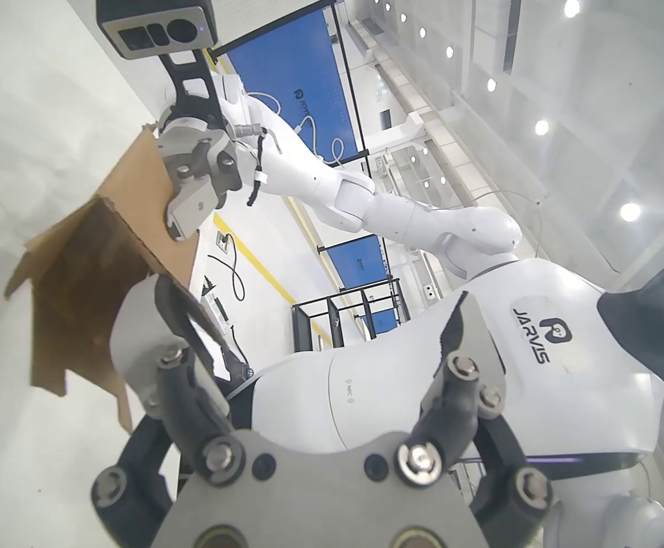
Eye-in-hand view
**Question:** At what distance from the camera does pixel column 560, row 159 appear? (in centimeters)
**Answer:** ~340.9 cm

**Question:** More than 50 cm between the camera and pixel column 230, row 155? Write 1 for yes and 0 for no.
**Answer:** 0

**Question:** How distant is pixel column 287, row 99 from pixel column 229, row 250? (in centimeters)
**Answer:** ~185.1 cm

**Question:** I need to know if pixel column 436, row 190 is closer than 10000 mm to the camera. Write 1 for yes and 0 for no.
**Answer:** 1

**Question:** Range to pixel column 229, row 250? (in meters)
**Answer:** ~1.806 m

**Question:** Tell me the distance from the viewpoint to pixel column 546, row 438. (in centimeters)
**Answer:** ~28.1 cm

